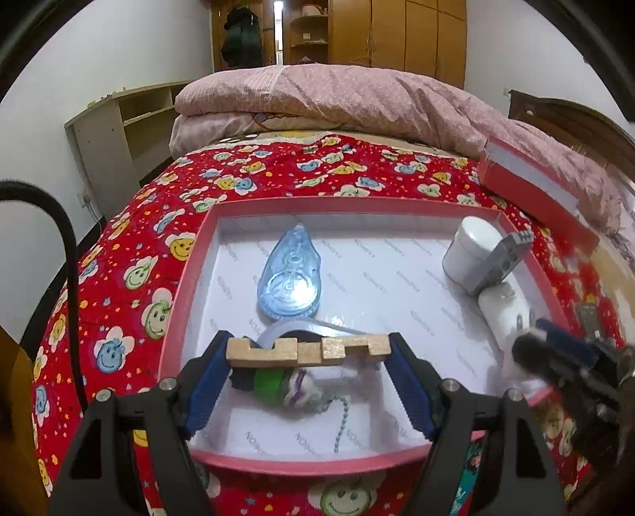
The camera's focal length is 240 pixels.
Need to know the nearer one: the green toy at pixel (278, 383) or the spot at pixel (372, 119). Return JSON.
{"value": "green toy at pixel (278, 383)"}
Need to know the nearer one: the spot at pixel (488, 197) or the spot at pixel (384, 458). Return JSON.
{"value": "spot at pixel (384, 458)"}
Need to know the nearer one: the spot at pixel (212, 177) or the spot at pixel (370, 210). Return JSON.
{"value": "spot at pixel (370, 210)"}
